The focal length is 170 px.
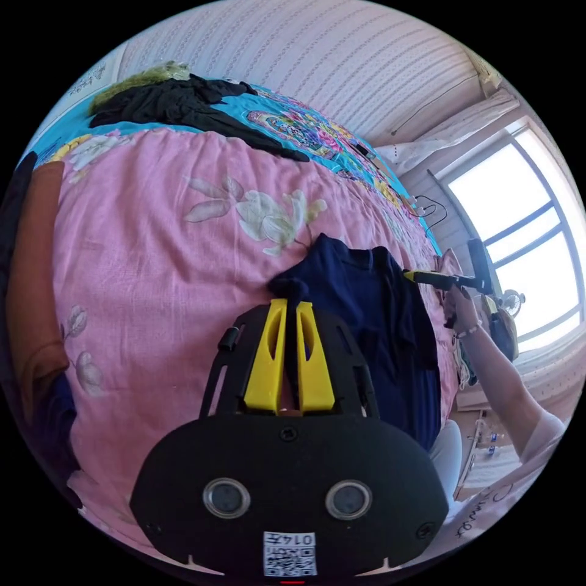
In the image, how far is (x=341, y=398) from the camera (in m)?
0.062

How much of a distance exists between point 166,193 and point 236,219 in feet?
0.307

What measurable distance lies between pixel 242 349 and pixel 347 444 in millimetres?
62

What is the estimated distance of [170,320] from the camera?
11.7 centimetres

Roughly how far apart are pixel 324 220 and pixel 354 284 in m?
0.116

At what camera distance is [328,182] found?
328 millimetres

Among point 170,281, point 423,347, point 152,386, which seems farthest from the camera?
point 423,347

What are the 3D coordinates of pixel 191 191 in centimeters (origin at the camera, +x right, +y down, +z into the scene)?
(-12.6, -12.8, 15.9)

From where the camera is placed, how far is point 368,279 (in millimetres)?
282

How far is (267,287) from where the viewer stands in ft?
0.580

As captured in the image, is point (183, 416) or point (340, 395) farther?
point (183, 416)

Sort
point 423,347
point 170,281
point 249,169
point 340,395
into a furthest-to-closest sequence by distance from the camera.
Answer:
point 423,347
point 249,169
point 170,281
point 340,395

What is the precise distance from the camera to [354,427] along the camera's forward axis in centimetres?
4.6

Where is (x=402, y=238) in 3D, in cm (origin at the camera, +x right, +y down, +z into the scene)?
(34.1, -19.3, 46.8)

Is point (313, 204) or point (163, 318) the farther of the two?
point (313, 204)

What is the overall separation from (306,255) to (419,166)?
2171 mm

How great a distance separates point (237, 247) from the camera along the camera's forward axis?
17.0 cm

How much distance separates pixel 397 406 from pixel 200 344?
0.308 meters

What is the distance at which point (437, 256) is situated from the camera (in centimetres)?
70.0

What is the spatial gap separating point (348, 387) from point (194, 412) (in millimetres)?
122

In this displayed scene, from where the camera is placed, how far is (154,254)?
0.121m

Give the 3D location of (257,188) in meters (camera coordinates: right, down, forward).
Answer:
(-0.055, -0.159, 0.215)
